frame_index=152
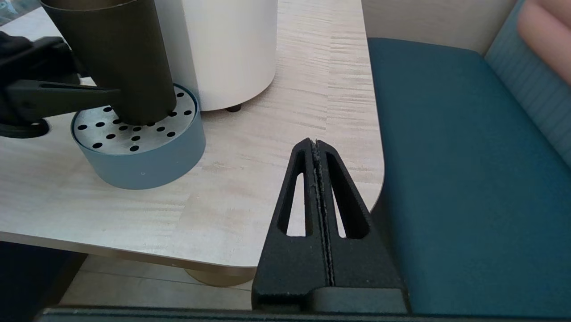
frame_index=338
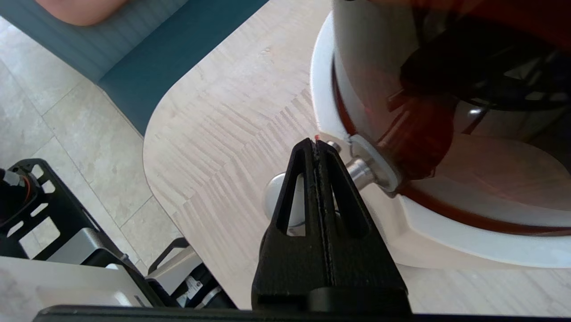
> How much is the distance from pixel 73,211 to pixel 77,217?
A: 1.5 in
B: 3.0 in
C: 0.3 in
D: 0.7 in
D
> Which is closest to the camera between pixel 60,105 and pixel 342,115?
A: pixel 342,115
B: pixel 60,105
A
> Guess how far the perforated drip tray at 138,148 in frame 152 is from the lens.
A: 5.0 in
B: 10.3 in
B
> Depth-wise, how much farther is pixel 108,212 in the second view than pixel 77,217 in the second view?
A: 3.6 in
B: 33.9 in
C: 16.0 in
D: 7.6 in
B
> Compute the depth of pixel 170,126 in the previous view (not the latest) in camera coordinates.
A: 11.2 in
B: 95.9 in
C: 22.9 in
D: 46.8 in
A
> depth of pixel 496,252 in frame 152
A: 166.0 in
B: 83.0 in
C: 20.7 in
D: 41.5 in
C
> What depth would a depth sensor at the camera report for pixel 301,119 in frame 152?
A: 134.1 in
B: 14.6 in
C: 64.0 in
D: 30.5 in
B
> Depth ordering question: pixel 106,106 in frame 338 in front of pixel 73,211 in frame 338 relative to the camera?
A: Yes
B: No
B
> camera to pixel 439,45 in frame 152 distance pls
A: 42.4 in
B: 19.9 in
A
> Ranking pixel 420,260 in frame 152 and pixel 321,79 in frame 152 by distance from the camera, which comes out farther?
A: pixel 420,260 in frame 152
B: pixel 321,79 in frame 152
A
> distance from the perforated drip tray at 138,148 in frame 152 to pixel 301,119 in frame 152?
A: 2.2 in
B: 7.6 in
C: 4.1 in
B
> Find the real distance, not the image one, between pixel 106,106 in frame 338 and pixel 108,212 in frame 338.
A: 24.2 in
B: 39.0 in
A
